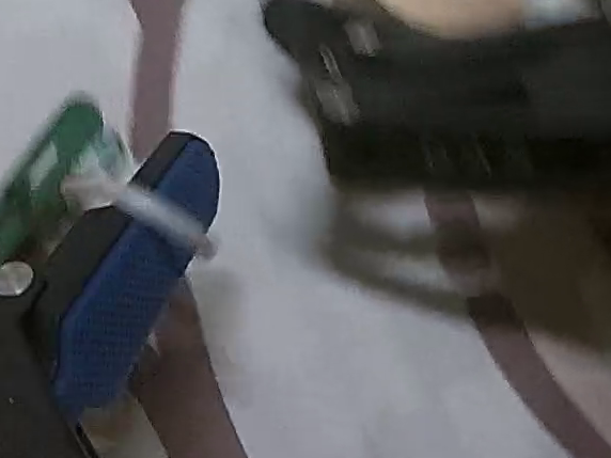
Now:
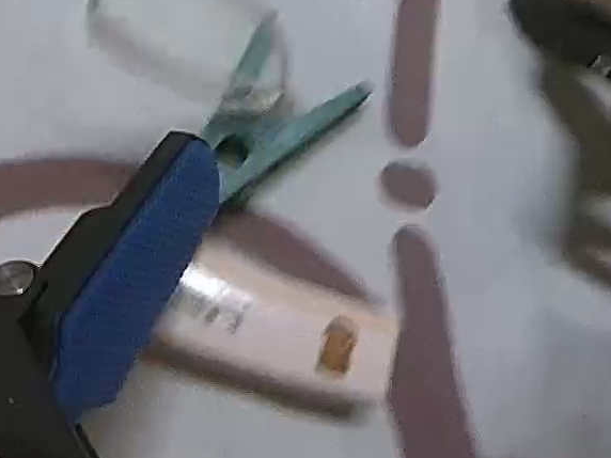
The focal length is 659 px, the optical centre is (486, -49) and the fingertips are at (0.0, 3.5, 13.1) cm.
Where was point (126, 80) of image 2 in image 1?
out of view
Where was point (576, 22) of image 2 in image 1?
[306, 23]
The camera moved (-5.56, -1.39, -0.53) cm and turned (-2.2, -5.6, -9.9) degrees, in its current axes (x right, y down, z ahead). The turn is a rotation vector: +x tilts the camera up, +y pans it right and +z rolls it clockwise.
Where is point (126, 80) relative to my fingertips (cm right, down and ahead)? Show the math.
Same point in image 1: out of view, so can't triangulate
Estimated depth ≈ 12.9 cm
Right of the camera ≈ -8.0 cm
Down from the camera ≈ 2.9 cm
Offset = (right, down, depth) - fingertips = (-8.0, 2.9, 12.9) - (0.0, 3.5, 13.1) = (-8.0, -0.6, -0.2) cm
Between the fingers? no
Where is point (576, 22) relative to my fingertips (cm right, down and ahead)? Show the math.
Same point in image 1: (306, 23)
Lens distortion: small
With the camera's turn undone = (306, 23) rotated by (2.2, 5.6, 9.9) degrees = (366, -29)
Parallax in x = 366 - 576 = -210 px
Pixels from centre = 366 - 486 = -120 px
Depth = (focal length · move right - pixels from centre · move ahead) / parallax = (659 · (-5.56) - (-120) · (-0.53)) / (-210) = (-3664.04 - 63.6) / (-210) = -3727.64 / (-210) = 17.8 cm
Right of the camera = (x - centre x) · depth / focal length = (576 - 486) · 17.8 / 659 = 2.4 cm
Down from the camera = (y - centre y) · depth / focal length = (22 - (-49)) · 17.8 / 659 = 1.9 cm
Offset = (right, down, depth) - fingertips = (2.4, 1.9, 17.8) - (0.0, 3.5, 13.1) = (2.4, -1.6, 4.7) cm
Between the fingers? no
